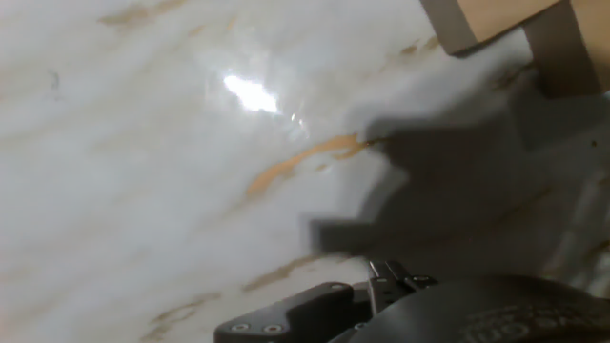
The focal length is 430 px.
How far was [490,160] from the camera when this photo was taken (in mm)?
315

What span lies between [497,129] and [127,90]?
0.872 feet

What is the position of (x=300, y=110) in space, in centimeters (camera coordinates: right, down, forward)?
(-0.7, -4.5, 30.9)

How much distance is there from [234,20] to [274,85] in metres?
0.052

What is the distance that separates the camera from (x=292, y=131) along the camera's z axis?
1.021 ft

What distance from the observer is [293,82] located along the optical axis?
0.306 meters

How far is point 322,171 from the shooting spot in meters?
0.315

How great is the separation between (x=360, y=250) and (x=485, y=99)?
0.465ft

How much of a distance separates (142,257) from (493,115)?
0.910 feet

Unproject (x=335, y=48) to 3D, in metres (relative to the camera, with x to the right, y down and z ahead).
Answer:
(0.018, -0.088, 0.304)

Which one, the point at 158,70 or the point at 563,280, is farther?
the point at 563,280

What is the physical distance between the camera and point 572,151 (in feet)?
1.032

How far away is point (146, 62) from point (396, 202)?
20.6 centimetres

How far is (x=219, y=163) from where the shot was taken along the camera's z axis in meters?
0.314

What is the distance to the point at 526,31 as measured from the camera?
0.300 meters

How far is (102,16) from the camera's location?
0.300 metres

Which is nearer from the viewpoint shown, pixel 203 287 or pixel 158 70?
pixel 158 70

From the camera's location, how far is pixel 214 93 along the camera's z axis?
307 mm

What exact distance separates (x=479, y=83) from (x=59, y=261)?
33.4 centimetres

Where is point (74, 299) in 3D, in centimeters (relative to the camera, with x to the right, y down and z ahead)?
(-17.8, 9.5, 32.7)
